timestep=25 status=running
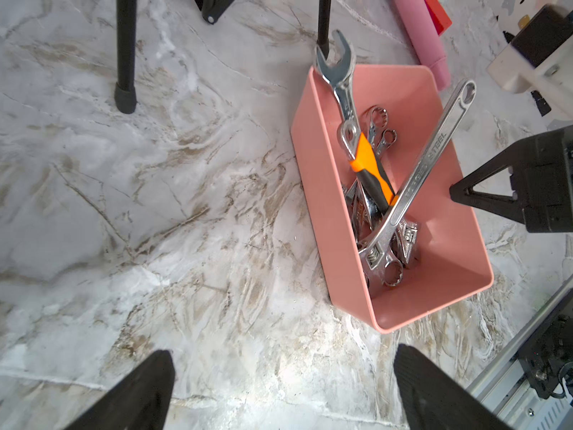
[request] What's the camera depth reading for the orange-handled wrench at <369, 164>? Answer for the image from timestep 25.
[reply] 229 millimetres.
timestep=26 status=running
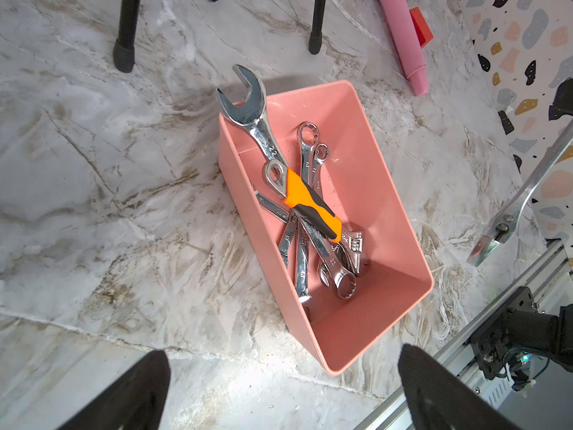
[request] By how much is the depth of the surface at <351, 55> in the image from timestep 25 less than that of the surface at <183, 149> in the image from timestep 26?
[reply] 46 millimetres.
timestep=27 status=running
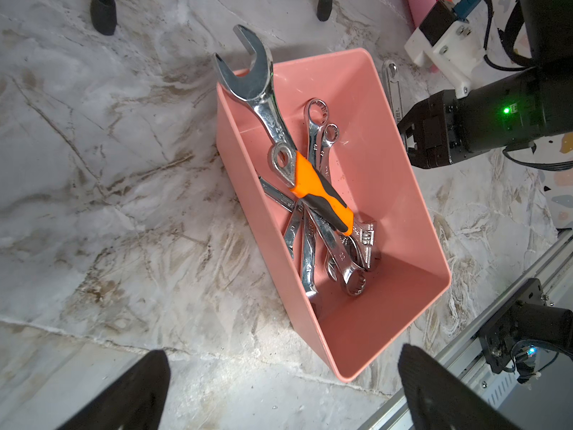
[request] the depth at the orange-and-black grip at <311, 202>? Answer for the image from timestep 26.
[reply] 221 millimetres.
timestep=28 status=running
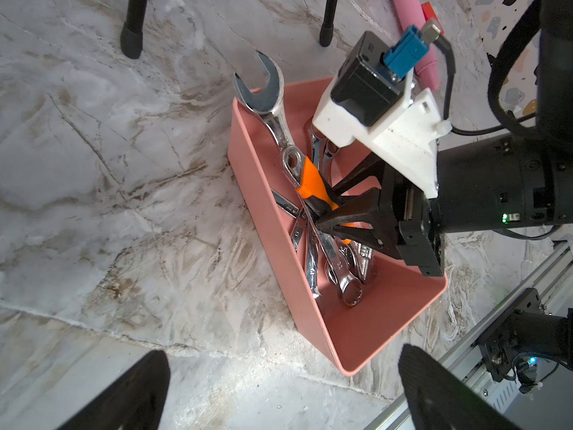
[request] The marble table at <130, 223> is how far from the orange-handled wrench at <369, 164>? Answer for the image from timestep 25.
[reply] 229 millimetres.
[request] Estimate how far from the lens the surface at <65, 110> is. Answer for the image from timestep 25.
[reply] 226 millimetres.
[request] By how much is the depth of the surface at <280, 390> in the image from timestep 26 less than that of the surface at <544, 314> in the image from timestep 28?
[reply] 200 millimetres.
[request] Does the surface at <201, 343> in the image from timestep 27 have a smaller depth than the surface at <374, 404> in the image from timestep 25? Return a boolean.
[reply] True
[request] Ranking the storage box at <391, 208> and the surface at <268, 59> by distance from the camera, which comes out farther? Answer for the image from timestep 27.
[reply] The storage box at <391, 208>.
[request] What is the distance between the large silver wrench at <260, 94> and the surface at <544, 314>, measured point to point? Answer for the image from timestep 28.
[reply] 635 millimetres.
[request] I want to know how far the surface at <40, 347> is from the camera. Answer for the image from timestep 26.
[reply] 188 millimetres.
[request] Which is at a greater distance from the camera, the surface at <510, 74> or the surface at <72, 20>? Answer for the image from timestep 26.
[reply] The surface at <510, 74>.
